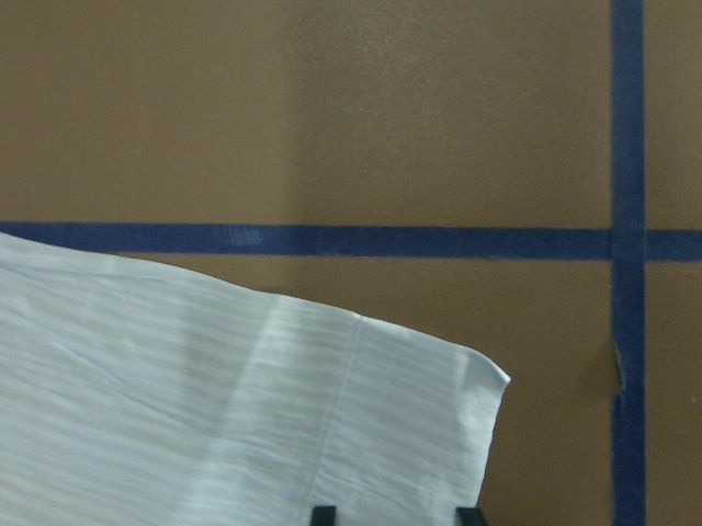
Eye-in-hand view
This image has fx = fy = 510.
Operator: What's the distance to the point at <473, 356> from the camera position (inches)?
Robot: Roughly 6.2in from the viewpoint.
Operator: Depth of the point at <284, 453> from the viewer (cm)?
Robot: About 16.1cm.
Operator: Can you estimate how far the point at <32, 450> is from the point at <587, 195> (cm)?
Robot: Roughly 19.9cm in a straight line.
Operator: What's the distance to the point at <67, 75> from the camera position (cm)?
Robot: Somewhere near 17.5cm.
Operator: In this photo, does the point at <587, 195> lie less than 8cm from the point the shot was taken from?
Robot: No
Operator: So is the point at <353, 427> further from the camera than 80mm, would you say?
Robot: Yes
